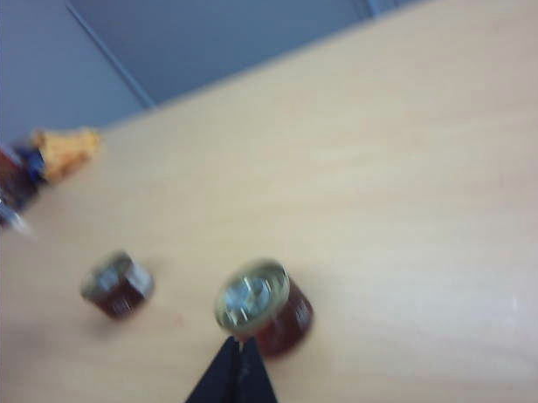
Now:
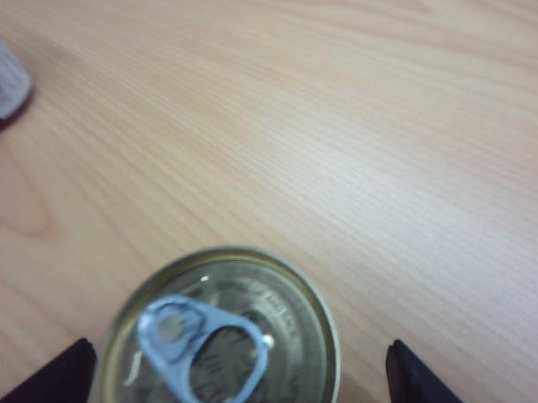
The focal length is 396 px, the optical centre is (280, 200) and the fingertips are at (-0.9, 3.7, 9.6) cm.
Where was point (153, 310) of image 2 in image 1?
[227, 290]
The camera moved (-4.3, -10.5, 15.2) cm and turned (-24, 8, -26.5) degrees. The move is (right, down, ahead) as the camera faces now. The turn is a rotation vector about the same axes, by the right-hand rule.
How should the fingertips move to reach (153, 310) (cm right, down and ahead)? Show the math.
Same point in image 1: (227, 290)
Lens distortion: small
Corrected for the turn = (227, 290) rotated by (24, -8, 26.5) degrees = (172, 79)
Parallax in y = 79 - 310 = -231 px
Pixels from centre = 79 - 200 = -121 px
Depth = (focal length * move down - pixels from centre * move ahead) / parallax = (396 * (-10.5) - (-121) * 15.2) / (-231) = (-4158 - (-1839.2)) / (-231) = -2318.8 / (-231) = 10.0 cm
Right of the camera = (x - centre x) * depth / focal length = (153 - 280) * 10.0 / 396 = -3.2 cm
Down from the camera = (y - centre y) * depth / focal length = (310 - 200) * 10.0 / 396 = 2.8 cm
From the fingertips = (right, down, depth) - fingertips = (-3.2, 2.8, 10.0) - (-0.9, 3.7, 9.6) = (-2.3, -0.9, 0.4) cm
Between the fingers? maybe
